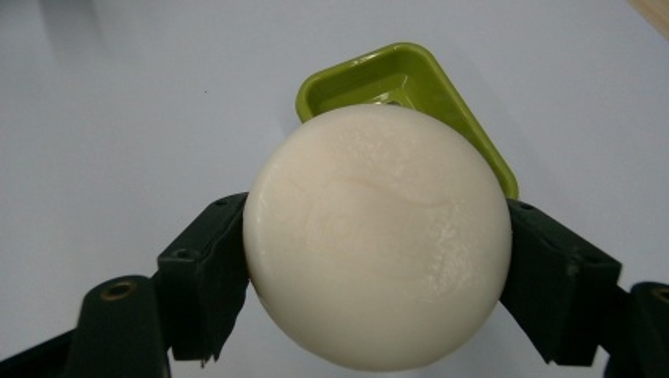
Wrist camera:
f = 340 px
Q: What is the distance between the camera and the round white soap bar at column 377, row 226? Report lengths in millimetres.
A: roughly 73 mm
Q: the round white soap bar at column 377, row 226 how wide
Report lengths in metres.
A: roughly 0.058 m
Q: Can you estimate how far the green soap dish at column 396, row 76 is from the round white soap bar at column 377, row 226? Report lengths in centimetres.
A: roughly 18.7 cm
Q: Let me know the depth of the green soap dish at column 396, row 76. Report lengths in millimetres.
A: roughly 236 mm
